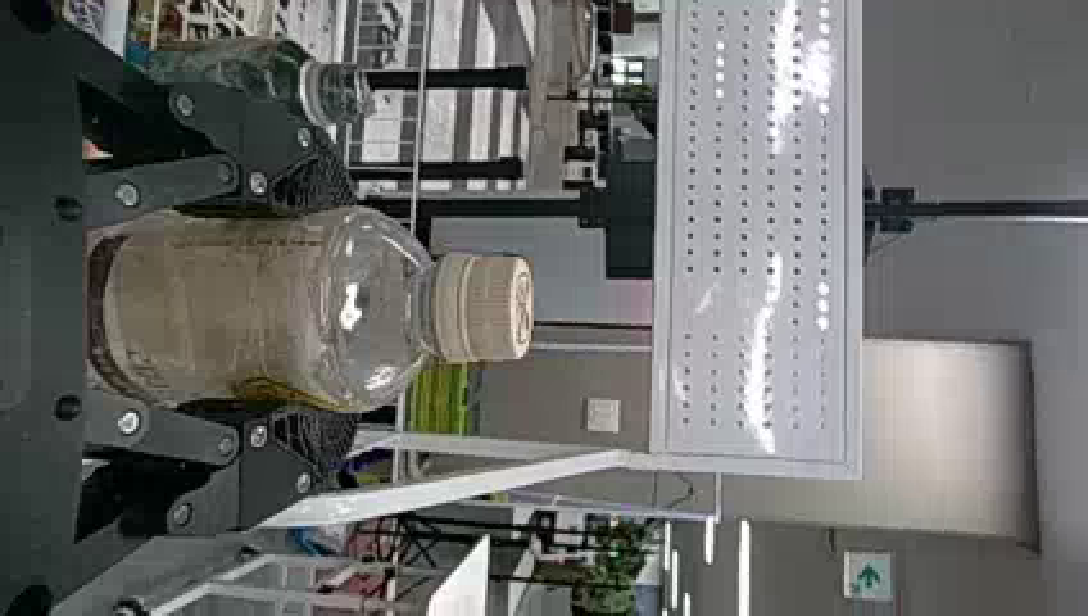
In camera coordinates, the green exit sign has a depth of 271.9 centimetres.
